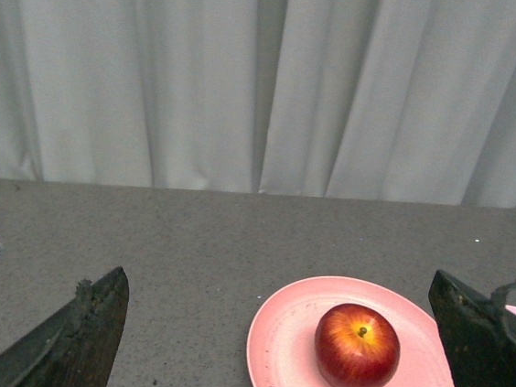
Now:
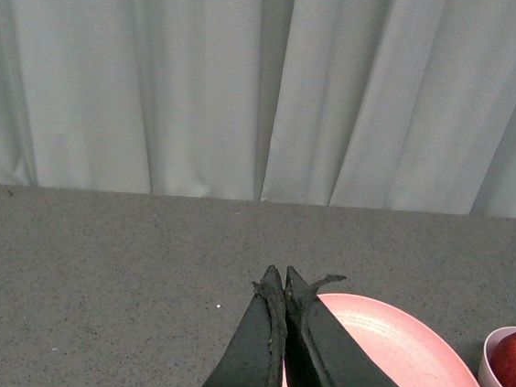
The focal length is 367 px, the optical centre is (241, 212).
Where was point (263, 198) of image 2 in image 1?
[260, 191]
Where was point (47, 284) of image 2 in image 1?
[54, 270]
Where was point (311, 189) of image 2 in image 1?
[307, 182]
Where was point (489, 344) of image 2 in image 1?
hidden
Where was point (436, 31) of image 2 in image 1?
[424, 27]
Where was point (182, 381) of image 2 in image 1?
[184, 357]
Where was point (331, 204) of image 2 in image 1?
[327, 195]
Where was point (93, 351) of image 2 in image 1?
hidden
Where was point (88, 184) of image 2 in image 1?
[92, 178]
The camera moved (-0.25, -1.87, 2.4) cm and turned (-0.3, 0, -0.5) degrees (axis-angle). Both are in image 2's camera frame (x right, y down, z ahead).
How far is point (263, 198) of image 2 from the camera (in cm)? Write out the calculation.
Same point in image 1: (260, 191)
Lens distortion: small
With the camera's turn undone = (260, 191) rotated by (0.3, 0, 0.5) degrees = (260, 189)
Parallax in y = 189 - 198 = -9 px, too small to triangulate
Depth: about 67.3 cm
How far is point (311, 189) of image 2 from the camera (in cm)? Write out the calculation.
Same point in image 1: (307, 182)
Lens distortion: small
With the camera's turn undone = (307, 182) rotated by (0.3, 0, 0.5) degrees = (307, 181)
Parallax in y = 181 - 189 = -8 px, too small to triangulate
Depth: about 66.7 cm
